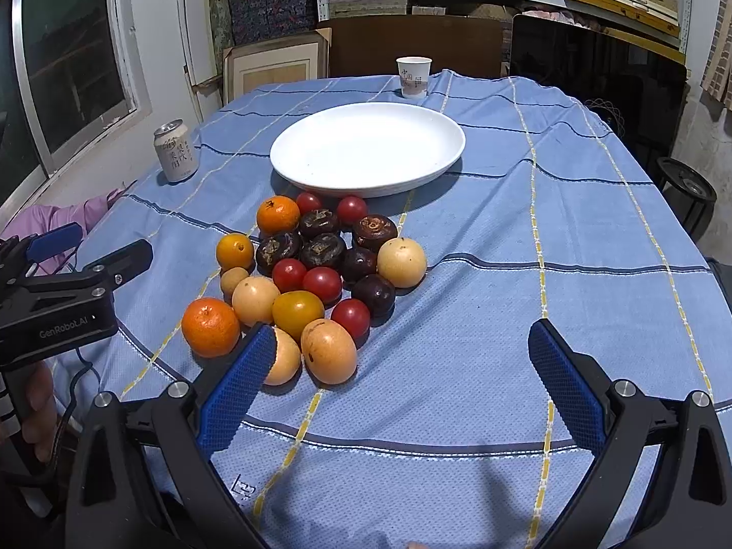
To drag the red tomato seen at <288, 273> away from the paper cup, should I pull it rightward in the picture?
a: yes b: no
b: no
After a quarter turn counterclockwise, is the red tomato seen at <288, 273> below or above the paper cup?
a: above b: below
b: below
Rejecting the object shown lower in the frame, which of the tan oval fruit seen at <401, 259> or the paper cup would be chosen?
a: the tan oval fruit b: the paper cup
b: the paper cup
If this were one lens of a stereo pair, which would show the larger disparity between left and right images: the paper cup or the tan oval fruit seen at <401, 259>?
a: the paper cup b: the tan oval fruit
b: the tan oval fruit
Rebuilding this photo as paper cutout layers, should the paper cup be placed in front of the red tomato seen at <288, 273>?
a: yes b: no
b: no
